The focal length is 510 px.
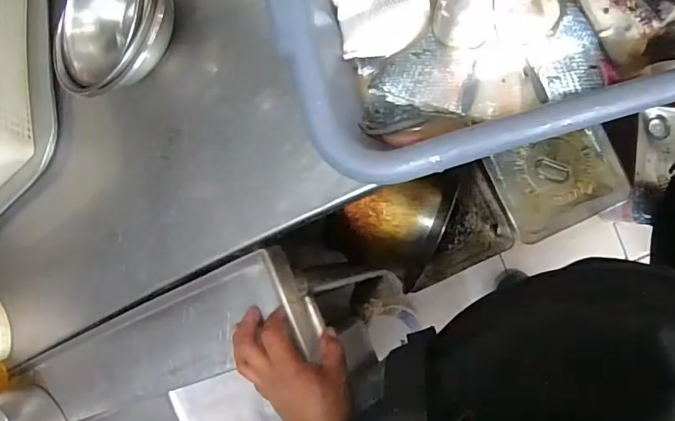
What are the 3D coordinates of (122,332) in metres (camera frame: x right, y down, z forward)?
(-0.286, 0.148, 0.606)

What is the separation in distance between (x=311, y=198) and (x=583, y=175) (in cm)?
60.3

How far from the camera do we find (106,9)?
55.4 cm

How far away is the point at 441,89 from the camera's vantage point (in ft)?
1.27

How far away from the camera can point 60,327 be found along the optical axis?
648mm

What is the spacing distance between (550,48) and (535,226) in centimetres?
61.4

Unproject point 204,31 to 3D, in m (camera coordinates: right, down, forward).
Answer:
(-0.172, -0.211, 0.581)

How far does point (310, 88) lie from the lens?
1.180 feet

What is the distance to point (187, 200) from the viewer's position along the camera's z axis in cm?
56.2

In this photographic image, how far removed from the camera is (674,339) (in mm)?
206

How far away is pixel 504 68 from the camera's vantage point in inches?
14.41

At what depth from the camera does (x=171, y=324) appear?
584mm

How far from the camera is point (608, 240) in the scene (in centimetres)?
114.5

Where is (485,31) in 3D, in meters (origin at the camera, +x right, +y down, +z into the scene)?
(0.110, -0.143, 0.374)
